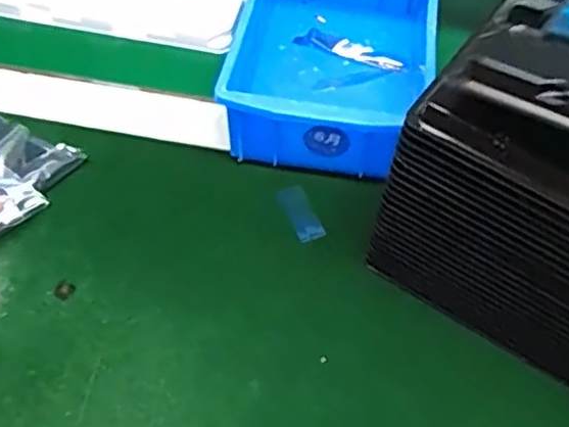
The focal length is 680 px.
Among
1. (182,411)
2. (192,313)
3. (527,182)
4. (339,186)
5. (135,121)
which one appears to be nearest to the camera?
(527,182)

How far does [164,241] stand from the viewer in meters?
0.429

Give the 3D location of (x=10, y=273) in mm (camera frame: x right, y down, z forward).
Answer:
(-162, 35, 411)

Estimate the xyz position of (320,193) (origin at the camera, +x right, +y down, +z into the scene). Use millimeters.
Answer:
(24, -13, 453)

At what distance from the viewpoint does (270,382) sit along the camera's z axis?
0.372 metres

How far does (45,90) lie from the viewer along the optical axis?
1.694 ft

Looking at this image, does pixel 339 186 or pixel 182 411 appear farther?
pixel 339 186

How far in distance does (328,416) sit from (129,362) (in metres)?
0.113

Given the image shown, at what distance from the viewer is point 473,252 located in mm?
364

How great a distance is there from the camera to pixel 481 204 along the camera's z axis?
33.2 centimetres

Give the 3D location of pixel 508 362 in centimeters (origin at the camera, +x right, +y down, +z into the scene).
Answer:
(12.8, 8.5, 38.4)

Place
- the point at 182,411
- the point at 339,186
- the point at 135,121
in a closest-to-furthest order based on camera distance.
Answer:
the point at 182,411
the point at 339,186
the point at 135,121

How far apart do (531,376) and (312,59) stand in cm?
27.7

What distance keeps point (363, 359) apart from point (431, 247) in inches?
2.89

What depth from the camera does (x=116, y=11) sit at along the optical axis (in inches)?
21.52

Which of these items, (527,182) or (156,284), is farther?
(156,284)

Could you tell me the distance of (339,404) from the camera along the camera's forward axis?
36.5 cm

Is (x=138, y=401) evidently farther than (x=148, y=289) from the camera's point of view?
No

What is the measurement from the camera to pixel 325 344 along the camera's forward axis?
0.385 metres

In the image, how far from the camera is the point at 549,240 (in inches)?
12.70

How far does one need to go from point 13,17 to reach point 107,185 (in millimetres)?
196

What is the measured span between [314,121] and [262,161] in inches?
2.37

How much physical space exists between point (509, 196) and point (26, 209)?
28.4 cm
